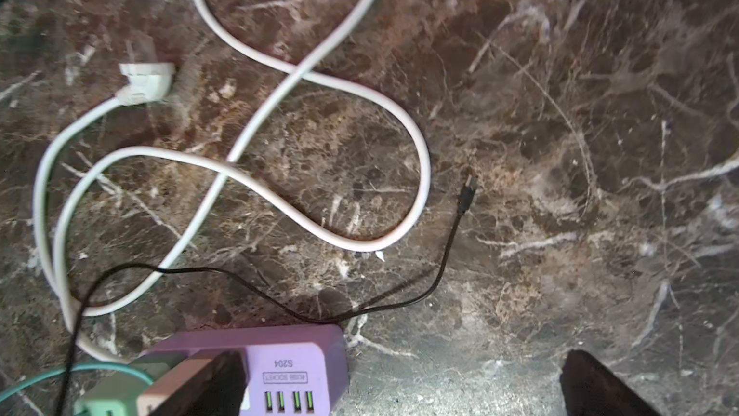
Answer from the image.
- how much further does the gripper need to advance to be level with the green adapter near (x=107, y=400)
Use m.
= 0.055
- What vertical correction in the tool frame aligns the tool tip with the green adapter near (x=107, y=400) (m)? Use signs: + is up.
= -0.109
- Tell me the along-axis distance from the gripper's tips to the purple plastic power strip near (x=296, y=356). Use m.
= 0.081
- The gripper needs to line up with the green adapter near (x=107, y=400); what side-to-side move does that take (m)? Use signs: + is left.
= 0.177
- Sideways distance, fingertips to the purple plastic power strip near (x=296, y=356) (m)? Use signs: + is left.
= 0.070
